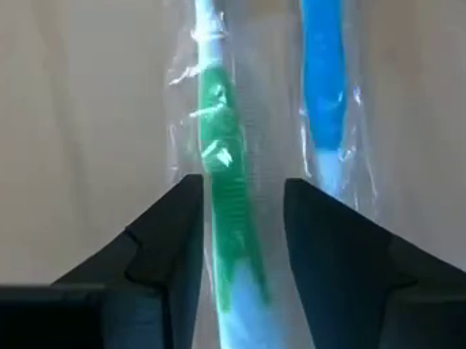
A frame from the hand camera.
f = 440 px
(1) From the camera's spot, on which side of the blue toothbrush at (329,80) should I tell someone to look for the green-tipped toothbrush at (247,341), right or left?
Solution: left
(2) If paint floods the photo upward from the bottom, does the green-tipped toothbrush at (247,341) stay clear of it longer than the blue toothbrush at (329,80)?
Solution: no
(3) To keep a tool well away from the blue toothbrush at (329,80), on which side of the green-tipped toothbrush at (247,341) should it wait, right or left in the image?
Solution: left
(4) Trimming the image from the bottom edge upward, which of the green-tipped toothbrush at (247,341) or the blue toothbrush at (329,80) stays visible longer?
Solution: the blue toothbrush
